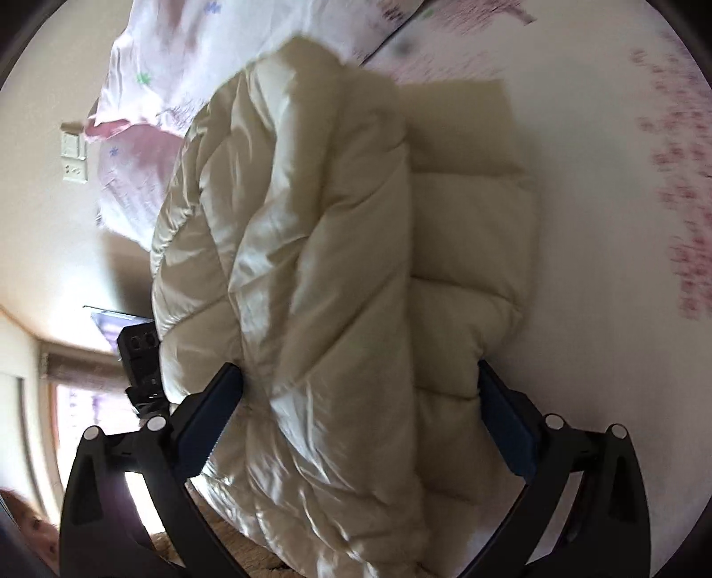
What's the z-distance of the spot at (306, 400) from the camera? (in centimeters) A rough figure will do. 8 centimeters
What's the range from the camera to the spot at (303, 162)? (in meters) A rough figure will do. 0.07 meters
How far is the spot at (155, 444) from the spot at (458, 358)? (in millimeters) 98 millimeters
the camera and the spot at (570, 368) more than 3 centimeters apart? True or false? true
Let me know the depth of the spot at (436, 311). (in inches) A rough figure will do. 4 inches
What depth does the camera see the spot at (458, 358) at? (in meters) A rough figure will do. 0.09 meters
